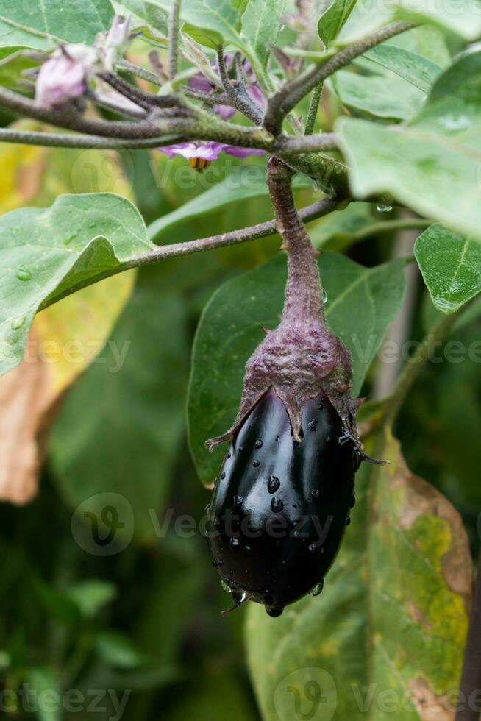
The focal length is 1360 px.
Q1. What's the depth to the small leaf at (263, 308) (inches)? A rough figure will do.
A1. Close to 26 inches.

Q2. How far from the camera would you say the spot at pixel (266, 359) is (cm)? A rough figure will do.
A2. I'd estimate 54 centimeters.

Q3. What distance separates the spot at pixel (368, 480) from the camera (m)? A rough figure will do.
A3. 0.74 meters from the camera.

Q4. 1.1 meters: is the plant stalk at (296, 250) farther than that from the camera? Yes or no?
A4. No.

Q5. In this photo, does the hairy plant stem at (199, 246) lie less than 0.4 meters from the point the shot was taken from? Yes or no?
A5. No.

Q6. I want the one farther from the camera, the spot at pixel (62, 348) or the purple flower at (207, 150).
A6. I think the spot at pixel (62, 348).

